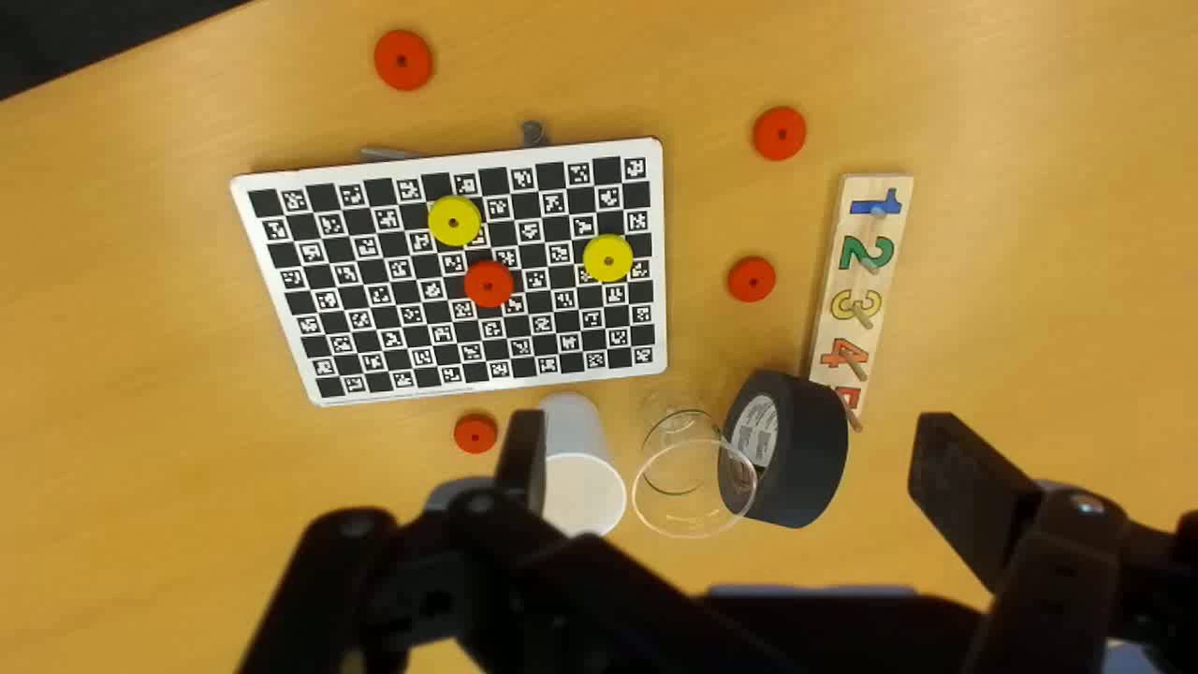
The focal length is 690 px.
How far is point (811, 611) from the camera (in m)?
0.092
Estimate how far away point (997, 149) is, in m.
0.516
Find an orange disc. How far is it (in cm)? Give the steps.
Pixel: (751, 277)
Edge pixels: (728, 279), (775, 279)
Size in pixels = 775 - 728 = 47 px
Actual size ≈ 3.7 cm
Depth = focal length · actual size / size in pixels = 690 · 3.7 / 47 = 54.3 cm
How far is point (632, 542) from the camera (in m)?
0.683
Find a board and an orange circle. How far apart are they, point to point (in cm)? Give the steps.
Board: pixel (393, 338), depth ≈ 54.5 cm
Orange circle: pixel (401, 50), depth ≈ 45.0 cm
Offset in the image plane ≈ 19.2 cm
Depth offset = 54.5 - 45.0 = 9.5 cm
Distance = √(offset in the image plane² + depth offset²) = √(19.2² + 9.5²) = 21.4 cm
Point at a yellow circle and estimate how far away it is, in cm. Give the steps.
Pixel: (455, 221)
Edge pixels: (428, 220), (480, 220)
Size in pixels = 480 - 428 = 52 px
Actual size ≈ 3.7 cm
Depth = focal length · actual size / size in pixels = 690 · 3.7 / 52 = 49.1 cm
